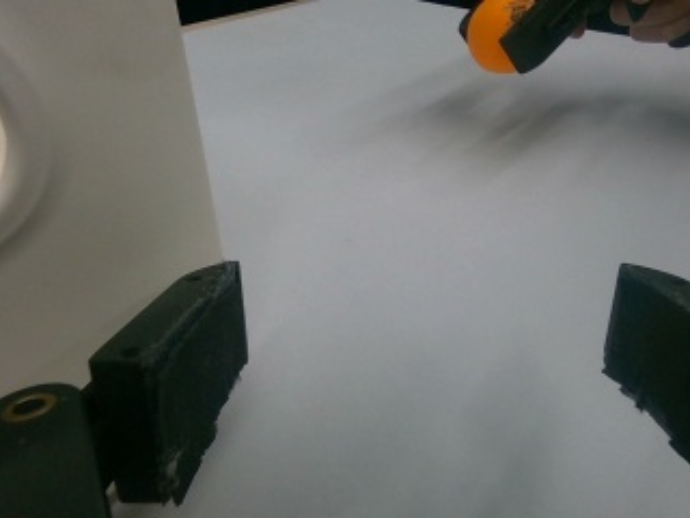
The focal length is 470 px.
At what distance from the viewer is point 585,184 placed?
249mm

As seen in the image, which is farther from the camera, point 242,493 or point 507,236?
point 507,236

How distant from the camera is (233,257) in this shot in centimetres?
20.6

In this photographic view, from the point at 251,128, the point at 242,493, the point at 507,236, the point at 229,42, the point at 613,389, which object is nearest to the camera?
the point at 242,493

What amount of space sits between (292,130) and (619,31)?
422 mm

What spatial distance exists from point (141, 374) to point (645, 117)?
37.0cm

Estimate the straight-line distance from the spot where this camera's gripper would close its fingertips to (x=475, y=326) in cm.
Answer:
6.9

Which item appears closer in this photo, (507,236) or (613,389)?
(613,389)

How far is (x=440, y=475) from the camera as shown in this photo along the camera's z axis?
5.10 inches

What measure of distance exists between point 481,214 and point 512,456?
12.6cm

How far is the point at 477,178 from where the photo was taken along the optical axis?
0.837 feet

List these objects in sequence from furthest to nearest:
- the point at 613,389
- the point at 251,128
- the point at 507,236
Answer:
the point at 251,128 → the point at 507,236 → the point at 613,389

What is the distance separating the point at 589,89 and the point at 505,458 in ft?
1.10

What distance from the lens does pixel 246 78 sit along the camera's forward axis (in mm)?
371

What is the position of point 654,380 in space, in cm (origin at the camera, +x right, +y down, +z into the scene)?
(5.6, 2.2, 8.0)

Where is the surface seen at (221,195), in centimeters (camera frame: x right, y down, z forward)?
(-6.3, -3.3, 24.6)

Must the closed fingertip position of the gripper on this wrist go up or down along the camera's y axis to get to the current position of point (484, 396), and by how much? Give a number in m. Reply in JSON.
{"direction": "down", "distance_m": 0.037}

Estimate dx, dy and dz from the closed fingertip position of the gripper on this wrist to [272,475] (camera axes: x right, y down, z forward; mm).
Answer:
(-39, 53, 19)

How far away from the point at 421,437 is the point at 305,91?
28.2cm

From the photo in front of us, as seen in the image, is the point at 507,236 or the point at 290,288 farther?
the point at 507,236

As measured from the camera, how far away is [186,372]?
0.07 m

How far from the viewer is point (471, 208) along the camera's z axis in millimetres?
233

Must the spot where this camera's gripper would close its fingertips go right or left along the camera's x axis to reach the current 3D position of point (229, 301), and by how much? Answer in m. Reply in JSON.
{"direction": "left", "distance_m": 0.040}

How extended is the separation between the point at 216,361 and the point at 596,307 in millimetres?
155

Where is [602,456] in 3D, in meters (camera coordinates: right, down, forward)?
(0.076, 0.059, 0.132)

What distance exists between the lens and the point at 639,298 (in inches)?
3.29

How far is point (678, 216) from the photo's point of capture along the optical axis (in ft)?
0.74
